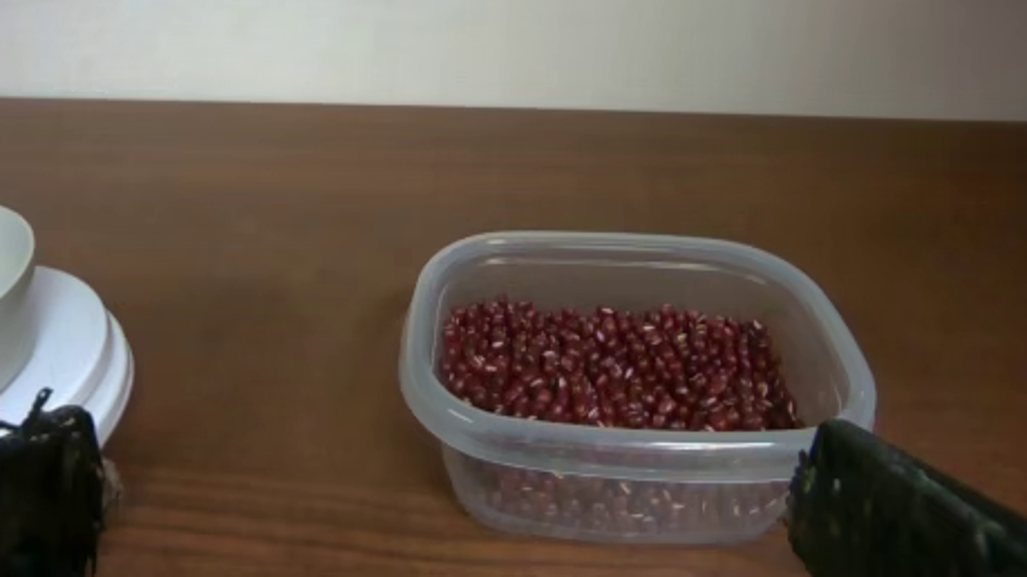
How wide does the bowl at x=587, y=484 measure?
A: 0.61 meters B: 0.16 meters C: 0.08 meters D: 0.31 meters
Answer:
B
What distance is the bowl at x=587, y=484 from the camera at?
A: 0.24 meters B: 0.12 meters C: 0.06 meters
Answer:
A
